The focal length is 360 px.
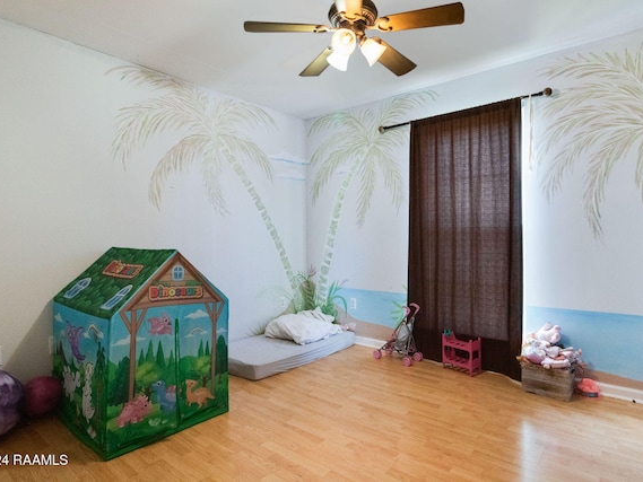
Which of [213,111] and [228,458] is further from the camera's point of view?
[213,111]

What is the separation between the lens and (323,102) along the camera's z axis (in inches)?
151

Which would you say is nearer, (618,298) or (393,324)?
(618,298)

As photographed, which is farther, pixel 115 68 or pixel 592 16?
pixel 115 68

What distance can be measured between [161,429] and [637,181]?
3.43 meters

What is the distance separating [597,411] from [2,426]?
3.55m

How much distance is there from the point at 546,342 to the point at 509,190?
3.91ft

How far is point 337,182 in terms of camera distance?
13.5ft

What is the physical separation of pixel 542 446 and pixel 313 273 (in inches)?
112

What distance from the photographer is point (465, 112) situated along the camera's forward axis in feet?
10.2

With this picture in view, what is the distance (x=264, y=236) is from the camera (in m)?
3.99

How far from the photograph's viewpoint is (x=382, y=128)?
3.68 meters

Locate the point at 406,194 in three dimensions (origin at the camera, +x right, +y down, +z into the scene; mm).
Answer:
(833, -455, 3548)

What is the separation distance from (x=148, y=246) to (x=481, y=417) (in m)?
2.80

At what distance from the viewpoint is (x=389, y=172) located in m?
3.67

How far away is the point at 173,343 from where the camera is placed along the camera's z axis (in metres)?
2.18

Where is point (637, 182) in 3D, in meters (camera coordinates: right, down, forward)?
(2.16, -0.40, 2.43)

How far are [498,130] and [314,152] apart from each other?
2.10m

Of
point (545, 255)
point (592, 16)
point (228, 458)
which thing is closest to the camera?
point (228, 458)

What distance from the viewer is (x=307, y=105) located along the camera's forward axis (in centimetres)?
395

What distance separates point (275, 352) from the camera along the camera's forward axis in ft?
10.7

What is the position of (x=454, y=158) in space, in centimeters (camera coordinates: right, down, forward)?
(117, -73, 317)

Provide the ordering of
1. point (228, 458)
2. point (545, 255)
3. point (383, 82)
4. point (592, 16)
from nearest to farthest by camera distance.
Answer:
point (228, 458) < point (592, 16) < point (545, 255) < point (383, 82)
